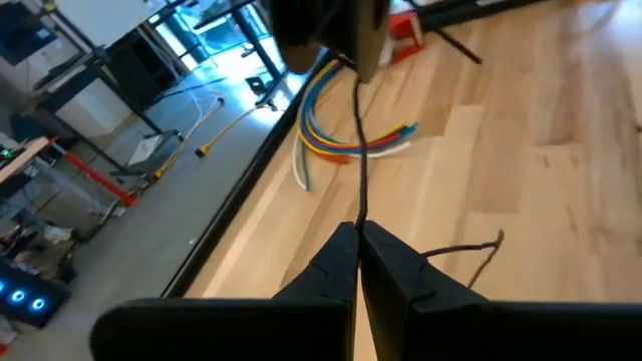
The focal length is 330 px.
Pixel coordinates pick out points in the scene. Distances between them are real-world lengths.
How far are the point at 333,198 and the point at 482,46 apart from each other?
0.32 meters

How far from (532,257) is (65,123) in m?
3.49

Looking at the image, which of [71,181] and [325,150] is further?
[71,181]

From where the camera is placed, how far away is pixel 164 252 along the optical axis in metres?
2.08

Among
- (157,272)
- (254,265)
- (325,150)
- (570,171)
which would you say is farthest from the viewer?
(157,272)

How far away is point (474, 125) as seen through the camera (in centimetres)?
37.3

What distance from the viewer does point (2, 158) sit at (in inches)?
92.75

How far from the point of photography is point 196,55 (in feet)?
14.58

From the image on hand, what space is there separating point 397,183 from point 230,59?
14.276ft

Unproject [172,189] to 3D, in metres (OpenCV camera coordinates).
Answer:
(-1.246, 0.045, 2.652)

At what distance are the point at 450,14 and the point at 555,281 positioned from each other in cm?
47.9

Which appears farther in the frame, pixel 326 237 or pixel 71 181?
pixel 71 181

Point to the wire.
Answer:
(363, 186)

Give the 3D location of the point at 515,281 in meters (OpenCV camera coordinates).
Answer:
(0.147, 0.075, 0.246)

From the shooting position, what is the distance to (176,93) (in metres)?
4.47

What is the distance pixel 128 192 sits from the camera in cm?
295.5

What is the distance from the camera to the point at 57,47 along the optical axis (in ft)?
8.94

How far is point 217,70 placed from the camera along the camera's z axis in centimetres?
426.4
